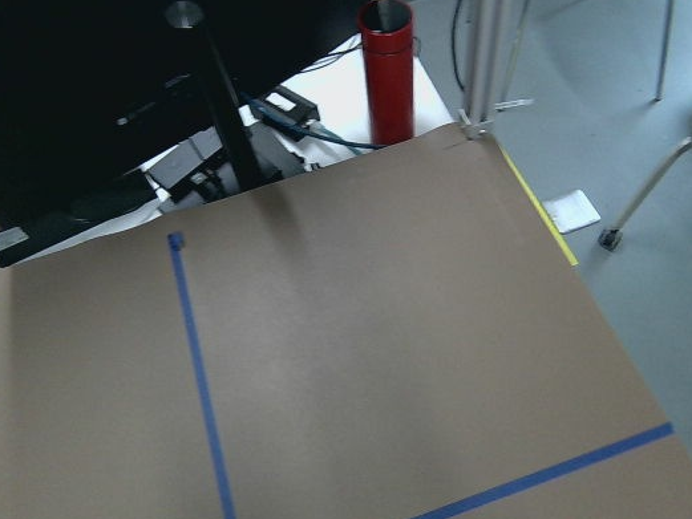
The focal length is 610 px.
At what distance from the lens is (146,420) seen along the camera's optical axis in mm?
605

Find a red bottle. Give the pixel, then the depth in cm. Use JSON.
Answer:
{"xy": [387, 71], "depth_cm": 71.6}

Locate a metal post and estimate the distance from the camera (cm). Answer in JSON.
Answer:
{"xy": [493, 15], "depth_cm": 59.1}

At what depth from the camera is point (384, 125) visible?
0.790 m

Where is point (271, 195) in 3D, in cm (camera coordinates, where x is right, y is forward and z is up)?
(-8.8, 72.4, 7.6)

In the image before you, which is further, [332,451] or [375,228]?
[375,228]

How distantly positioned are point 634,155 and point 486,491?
1435mm

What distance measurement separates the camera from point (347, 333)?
0.631 metres

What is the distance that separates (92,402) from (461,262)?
40.4cm

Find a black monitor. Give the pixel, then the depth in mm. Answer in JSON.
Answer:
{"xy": [122, 41], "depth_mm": 582}

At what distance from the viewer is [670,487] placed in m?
0.532

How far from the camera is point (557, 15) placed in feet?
6.621

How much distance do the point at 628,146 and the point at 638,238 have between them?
30.9 centimetres

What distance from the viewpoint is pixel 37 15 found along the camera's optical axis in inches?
20.15

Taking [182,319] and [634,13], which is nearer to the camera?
[182,319]

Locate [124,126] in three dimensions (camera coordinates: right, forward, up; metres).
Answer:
(-0.240, 0.662, 0.144)

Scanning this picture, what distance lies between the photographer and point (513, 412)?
0.576 metres

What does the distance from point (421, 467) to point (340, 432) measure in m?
0.081

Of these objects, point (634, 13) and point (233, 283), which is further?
point (634, 13)

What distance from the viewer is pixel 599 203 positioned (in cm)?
164.2
